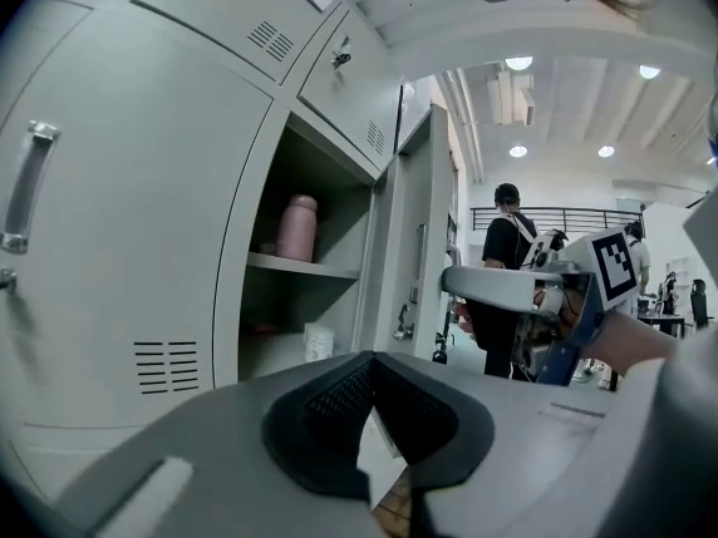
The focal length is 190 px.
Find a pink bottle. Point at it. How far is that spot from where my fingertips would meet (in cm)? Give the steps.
Where the fingertips would meet: at (387, 348), depth ~ 11.0 cm
Pink bottle: at (296, 228), depth ~ 35.1 cm
Forward = object depth - fingertip depth = 35.1 - 11.0 = 24.1 cm
Right of the fingertips ~ -15.9 cm
Down from the fingertips ~ -11.8 cm
Straight-line distance = sqrt(forward**2 + right**2 + down**2) = sqrt(24.1**2 + (-15.9)**2 + (-11.8)**2) = 31.2 cm
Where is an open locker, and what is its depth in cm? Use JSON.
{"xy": [301, 281], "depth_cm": 57.5}
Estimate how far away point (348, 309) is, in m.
0.462
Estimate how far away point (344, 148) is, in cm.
32.1
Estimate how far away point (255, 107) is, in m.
0.178
